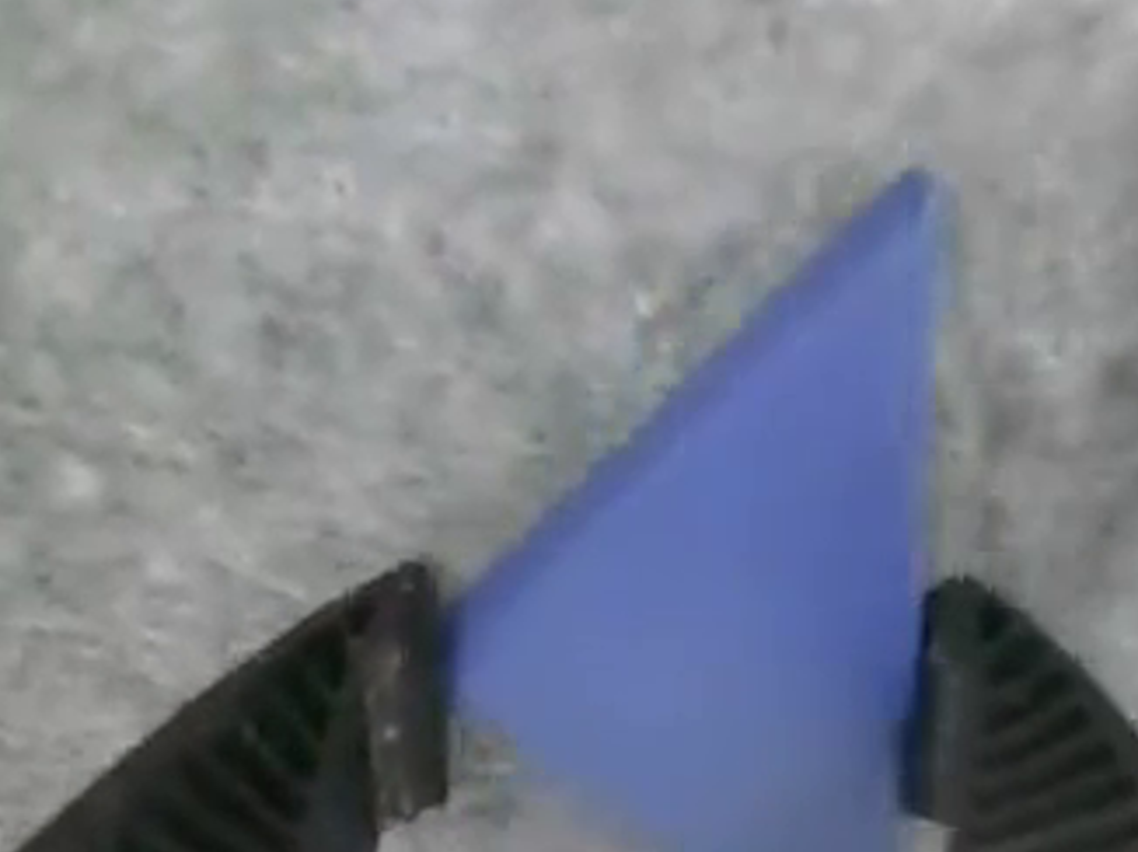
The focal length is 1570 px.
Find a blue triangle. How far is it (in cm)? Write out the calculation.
Pixel: (692, 647)
Endpoints: (502, 556), (920, 592)
Size in the image = sqrt((920 - 502)^2 + (592 - 556)^2) = 420 px
True size: about 3.1 cm
Depth = focal length * true size / size in the image = 1570 * 3.1 / 420 = 11.6 cm
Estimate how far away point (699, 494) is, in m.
0.11
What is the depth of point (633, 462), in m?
0.11
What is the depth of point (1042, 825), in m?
0.10
